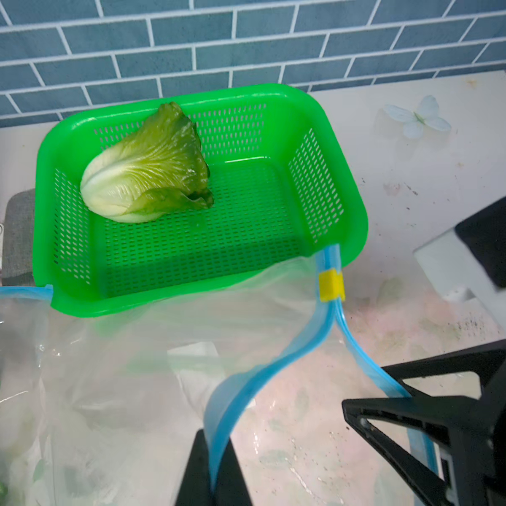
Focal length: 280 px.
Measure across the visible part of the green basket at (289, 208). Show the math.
True span: about 37.1 cm
Opposite edges: (34, 225), (345, 161)
Span in the image = sqrt((345 - 34)^2 + (225 - 161)^2) = 318 px
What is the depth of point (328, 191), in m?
0.354
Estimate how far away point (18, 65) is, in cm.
42.6
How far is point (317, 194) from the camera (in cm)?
37.5
